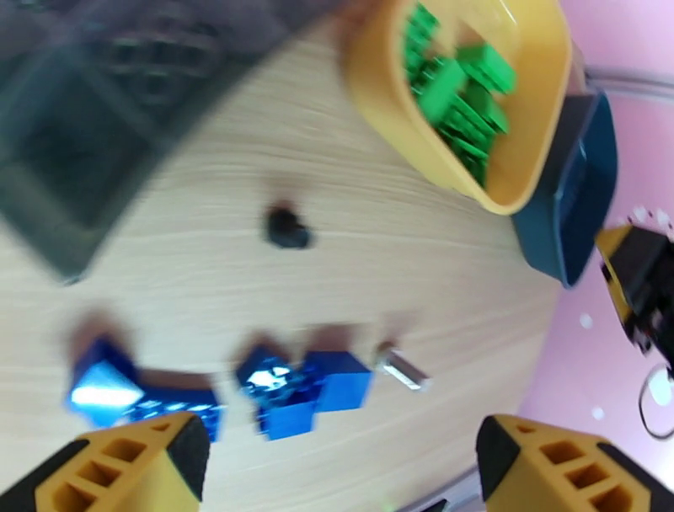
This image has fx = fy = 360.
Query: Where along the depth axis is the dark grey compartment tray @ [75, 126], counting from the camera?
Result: 0.089 metres
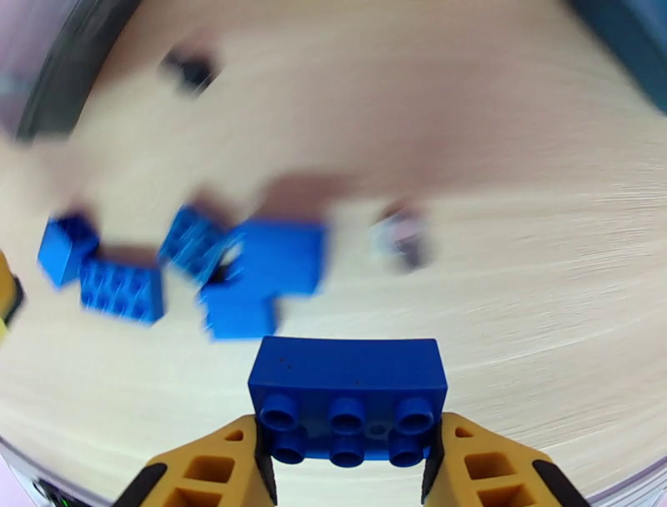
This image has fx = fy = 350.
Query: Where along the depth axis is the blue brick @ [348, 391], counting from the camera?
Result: 0.074 metres
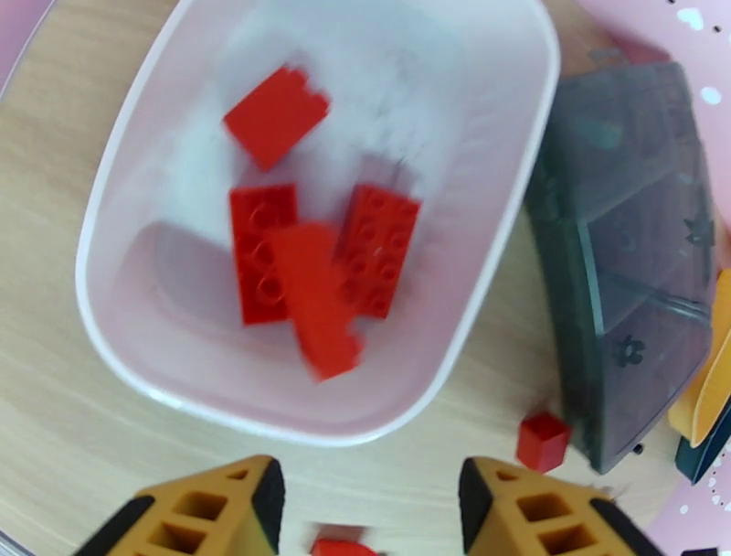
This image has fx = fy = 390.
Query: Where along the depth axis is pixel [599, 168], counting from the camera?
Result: 0.175 metres
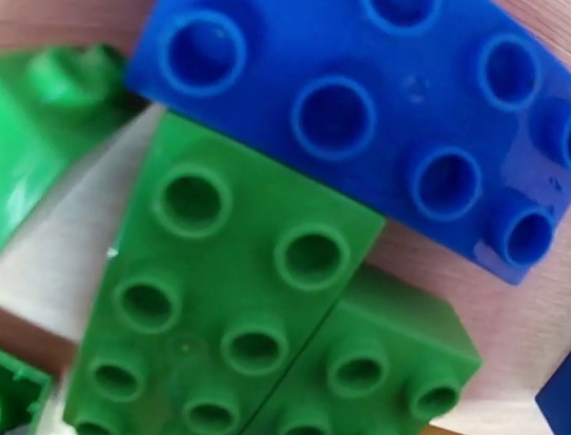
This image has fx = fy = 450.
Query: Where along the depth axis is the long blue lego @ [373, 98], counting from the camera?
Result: 0.048 metres
